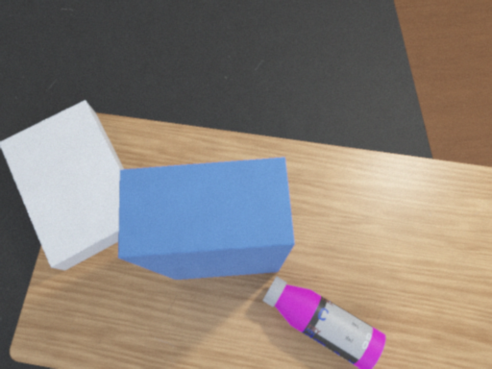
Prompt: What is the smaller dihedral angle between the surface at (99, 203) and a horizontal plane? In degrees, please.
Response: 0 deg

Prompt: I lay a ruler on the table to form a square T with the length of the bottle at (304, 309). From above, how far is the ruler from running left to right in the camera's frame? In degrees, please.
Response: 55 deg

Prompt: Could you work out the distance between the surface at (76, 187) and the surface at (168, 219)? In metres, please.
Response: 0.238 metres

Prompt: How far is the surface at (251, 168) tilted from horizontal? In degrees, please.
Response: 0 deg

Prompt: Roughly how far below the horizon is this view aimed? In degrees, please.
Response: 73 deg

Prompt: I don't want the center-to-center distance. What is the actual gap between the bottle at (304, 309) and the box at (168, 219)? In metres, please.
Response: 0.006 metres

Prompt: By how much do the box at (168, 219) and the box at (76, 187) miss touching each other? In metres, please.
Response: 0.028 metres

